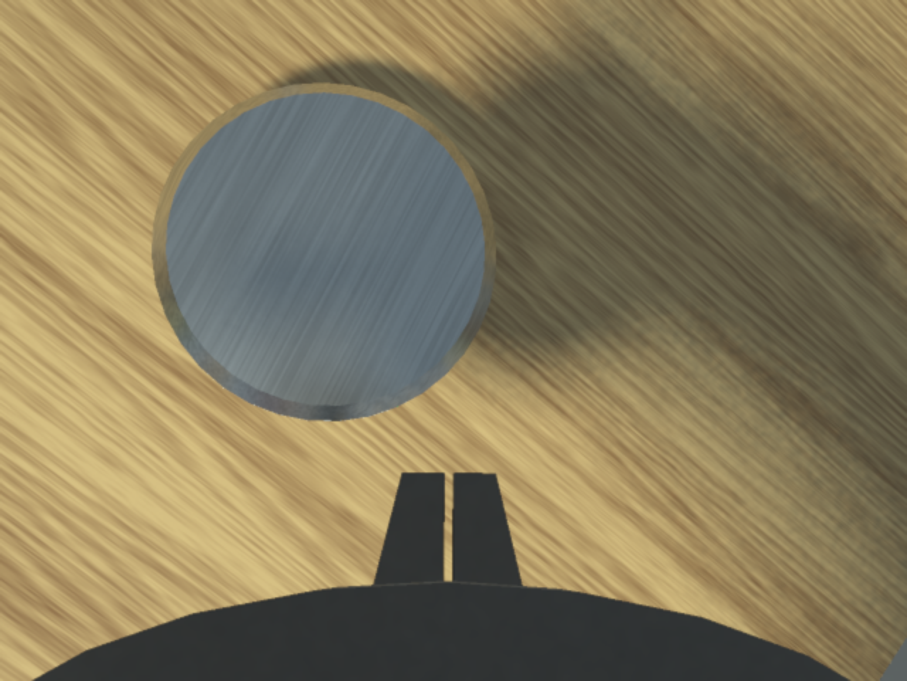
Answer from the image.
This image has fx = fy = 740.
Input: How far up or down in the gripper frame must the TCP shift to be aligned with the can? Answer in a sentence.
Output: Jog 0.4 cm up.
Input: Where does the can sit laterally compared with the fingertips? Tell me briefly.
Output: 3.1 cm left, roughly.
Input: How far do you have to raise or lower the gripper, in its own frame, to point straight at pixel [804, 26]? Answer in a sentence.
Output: Shift 4.5 cm up to line up.
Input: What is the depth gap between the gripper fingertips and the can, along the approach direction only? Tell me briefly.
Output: Looks like 8.9 cm.
